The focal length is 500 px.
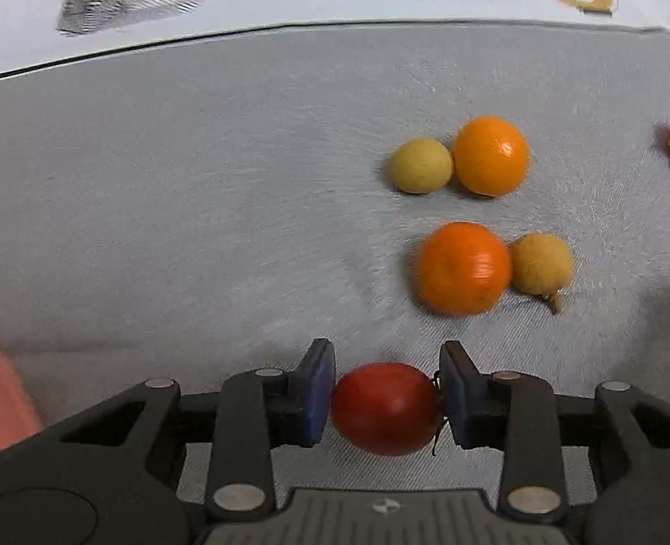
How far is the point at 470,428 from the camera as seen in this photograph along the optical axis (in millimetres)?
100

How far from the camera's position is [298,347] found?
0.20 m

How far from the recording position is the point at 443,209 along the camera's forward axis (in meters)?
0.23

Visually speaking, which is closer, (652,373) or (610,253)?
(652,373)

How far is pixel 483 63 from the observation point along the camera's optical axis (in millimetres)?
277

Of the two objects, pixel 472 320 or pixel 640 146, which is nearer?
pixel 472 320

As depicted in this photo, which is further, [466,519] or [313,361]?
[313,361]

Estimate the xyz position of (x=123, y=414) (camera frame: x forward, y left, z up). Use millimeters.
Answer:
(89, 42, -28)

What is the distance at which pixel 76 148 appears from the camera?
24.2 centimetres

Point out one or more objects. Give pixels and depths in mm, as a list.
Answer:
- yellow fruit [419,165]: 222 mm

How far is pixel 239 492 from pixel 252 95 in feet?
0.77

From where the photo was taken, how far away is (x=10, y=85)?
0.862ft

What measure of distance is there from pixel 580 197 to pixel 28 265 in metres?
0.28

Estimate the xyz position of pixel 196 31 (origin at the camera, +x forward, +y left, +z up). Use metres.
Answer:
(0.285, 0.092, 0.151)

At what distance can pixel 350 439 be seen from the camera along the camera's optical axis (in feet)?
0.45

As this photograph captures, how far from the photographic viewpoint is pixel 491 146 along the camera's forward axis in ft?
0.70

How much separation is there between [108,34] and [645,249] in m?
0.35

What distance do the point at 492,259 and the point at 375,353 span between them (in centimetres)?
5.9
